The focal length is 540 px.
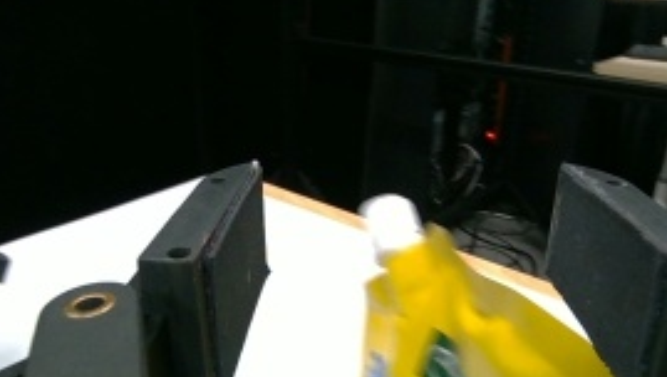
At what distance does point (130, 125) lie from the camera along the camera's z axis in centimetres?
130.1

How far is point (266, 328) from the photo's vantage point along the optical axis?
1.574 ft

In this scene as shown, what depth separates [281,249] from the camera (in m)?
0.610

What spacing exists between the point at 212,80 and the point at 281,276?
1.027m

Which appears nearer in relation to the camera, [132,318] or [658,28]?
[132,318]

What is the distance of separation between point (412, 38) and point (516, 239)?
837mm

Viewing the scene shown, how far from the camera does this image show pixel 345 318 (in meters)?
0.492

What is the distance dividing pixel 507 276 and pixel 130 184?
1033mm

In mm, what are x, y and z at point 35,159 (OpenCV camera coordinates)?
(-610, -59, 1135)

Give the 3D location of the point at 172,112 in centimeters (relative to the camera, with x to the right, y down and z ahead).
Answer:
(-40.7, -19.2, 139.0)

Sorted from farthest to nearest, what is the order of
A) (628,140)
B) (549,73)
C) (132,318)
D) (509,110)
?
(509,110), (628,140), (549,73), (132,318)

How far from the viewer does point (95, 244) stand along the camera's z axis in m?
0.630

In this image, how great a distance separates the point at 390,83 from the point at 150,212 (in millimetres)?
1028

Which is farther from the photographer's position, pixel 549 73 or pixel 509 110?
pixel 509 110

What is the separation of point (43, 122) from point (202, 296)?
1211 mm

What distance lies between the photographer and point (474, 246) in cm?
190.3

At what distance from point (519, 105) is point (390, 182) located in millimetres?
638

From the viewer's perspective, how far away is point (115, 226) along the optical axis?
66.8 cm

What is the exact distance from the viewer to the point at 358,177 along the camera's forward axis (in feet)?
5.476

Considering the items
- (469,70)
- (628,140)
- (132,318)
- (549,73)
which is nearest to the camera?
(132,318)

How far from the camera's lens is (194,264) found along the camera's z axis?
0.072 metres

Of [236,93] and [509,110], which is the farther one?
[509,110]

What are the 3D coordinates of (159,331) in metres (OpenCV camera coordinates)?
(-0.023, 0.019, 0.073)
